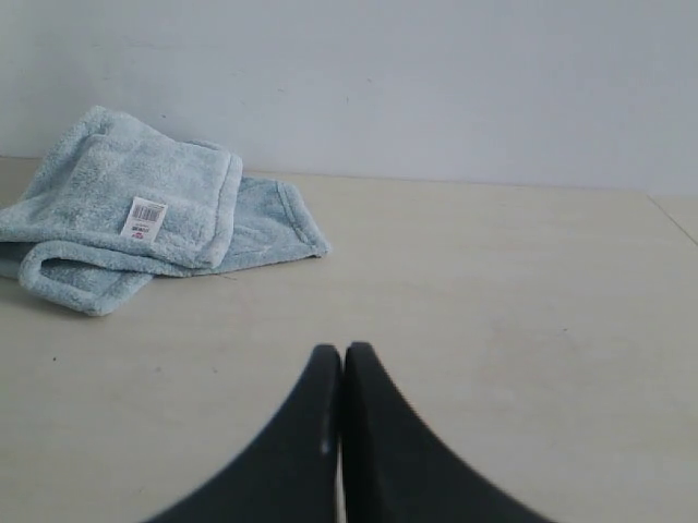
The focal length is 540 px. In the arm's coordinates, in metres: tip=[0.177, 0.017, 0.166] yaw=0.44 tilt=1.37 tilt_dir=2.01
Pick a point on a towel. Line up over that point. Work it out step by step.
Towel: at (143, 206)
Going straight down, the gripper lands: below the picture
Error right in the picture ≈ -0.177 m
Error up in the picture ≈ 0.344 m
Picture right, in the arm's axes = (cos(yaw), sin(yaw)) = (cos(0.44), sin(0.44)) = (0.905, 0.426)
Picture up, in the arm's axes = (-sin(yaw), cos(yaw)) = (-0.426, 0.905)
Move = error right · picture right + error up · picture up = -0.177 · (0.905, 0.426) + 0.344 · (-0.426, 0.905) = (-0.307, 0.236) m
New position = tip + move = (0.177, 0.017) + (-0.307, 0.236) = (-0.130, 0.253) m
Length of the move = √((-0.307)² + 0.236²) = 0.387 m
Already lined up (within 0.02 m)? 0.387 ≥ 0.02, so no
